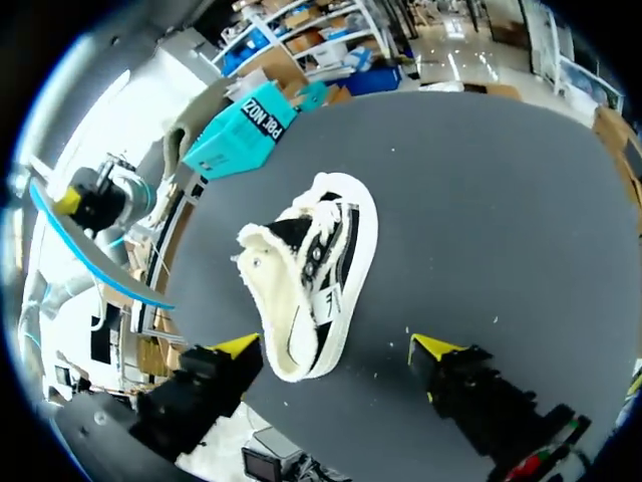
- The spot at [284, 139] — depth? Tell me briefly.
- Somewhere near 48.6 cm.
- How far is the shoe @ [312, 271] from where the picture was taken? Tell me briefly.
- Depth: 18.3 cm.
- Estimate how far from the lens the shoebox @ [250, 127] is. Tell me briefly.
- About 41.0 cm.
